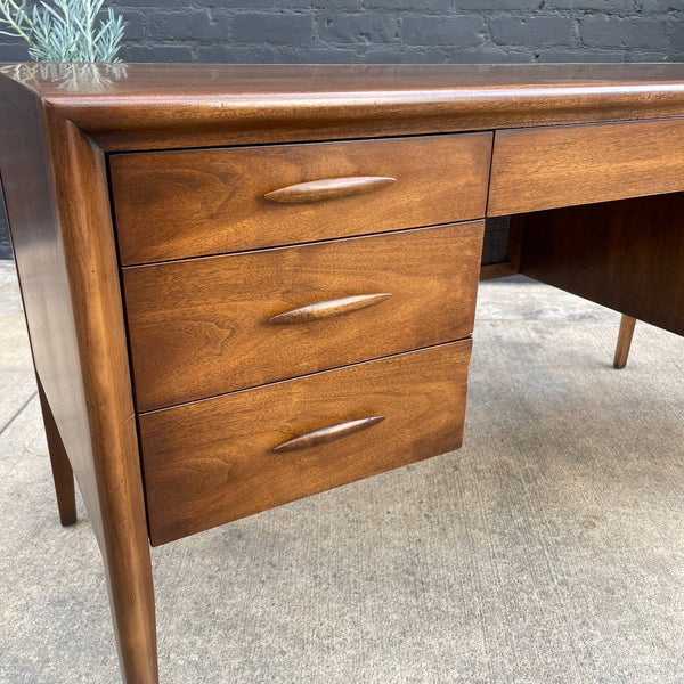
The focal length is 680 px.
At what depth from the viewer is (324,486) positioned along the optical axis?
0.88 m

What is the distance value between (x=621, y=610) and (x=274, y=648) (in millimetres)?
574

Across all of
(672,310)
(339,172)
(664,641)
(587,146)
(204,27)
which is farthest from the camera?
(204,27)

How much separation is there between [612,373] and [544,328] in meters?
0.34

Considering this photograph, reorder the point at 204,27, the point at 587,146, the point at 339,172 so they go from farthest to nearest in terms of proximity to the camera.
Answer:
the point at 204,27
the point at 587,146
the point at 339,172

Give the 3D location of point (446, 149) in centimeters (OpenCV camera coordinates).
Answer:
(12, -22, 79)

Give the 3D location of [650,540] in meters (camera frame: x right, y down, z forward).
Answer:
(0.58, 0.38, 1.30)

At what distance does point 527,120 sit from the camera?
2.73 feet

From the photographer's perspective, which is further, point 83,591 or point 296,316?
point 83,591

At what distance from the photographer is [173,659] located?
1.03 metres

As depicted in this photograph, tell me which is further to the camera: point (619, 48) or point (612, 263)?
point (619, 48)

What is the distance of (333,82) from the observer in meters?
0.82

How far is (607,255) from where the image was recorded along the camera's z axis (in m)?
1.56

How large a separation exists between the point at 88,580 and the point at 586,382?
53.2 inches

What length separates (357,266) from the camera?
795mm

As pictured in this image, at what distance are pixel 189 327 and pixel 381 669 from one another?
625 millimetres

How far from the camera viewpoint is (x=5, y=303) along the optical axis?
232 centimetres

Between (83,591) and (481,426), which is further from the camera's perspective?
(481,426)

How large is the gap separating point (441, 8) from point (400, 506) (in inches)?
68.0

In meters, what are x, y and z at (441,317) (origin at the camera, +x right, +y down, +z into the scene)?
(0.13, -0.03, 0.89)

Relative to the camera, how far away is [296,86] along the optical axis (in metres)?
0.74

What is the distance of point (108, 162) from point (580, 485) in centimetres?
120

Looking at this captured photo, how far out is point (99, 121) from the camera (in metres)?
0.58
